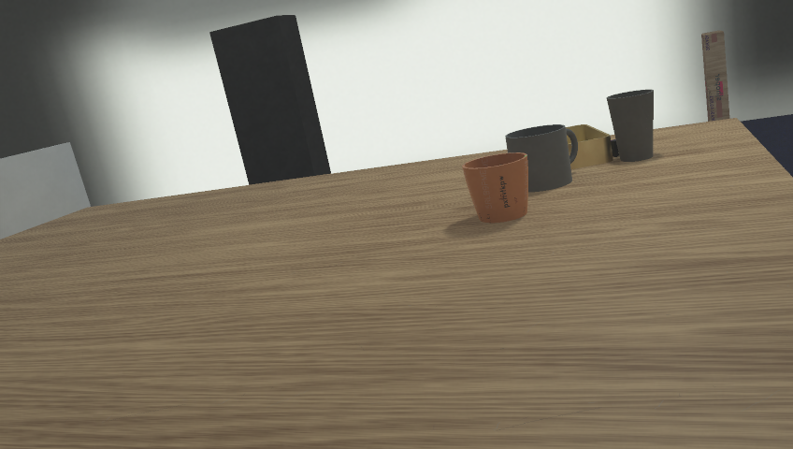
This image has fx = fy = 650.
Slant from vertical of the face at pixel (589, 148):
0 deg
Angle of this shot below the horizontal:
14 deg
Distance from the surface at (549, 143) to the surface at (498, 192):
168 mm
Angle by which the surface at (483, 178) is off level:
85 deg
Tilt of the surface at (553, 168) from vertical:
0 deg
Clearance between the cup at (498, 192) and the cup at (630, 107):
239 mm
